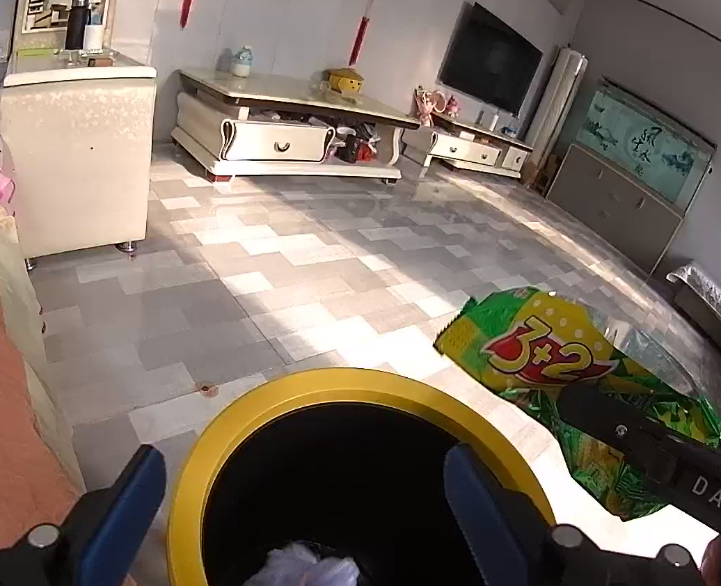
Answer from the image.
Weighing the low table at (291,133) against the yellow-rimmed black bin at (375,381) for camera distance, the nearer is the yellow-rimmed black bin.
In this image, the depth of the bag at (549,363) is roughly 0.186 m.
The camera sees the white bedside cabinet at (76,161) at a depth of 0.954 m.
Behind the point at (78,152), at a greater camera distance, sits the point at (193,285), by 0.285 m.
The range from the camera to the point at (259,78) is 2.200 m.
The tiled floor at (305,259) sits 1.570 m from the camera.
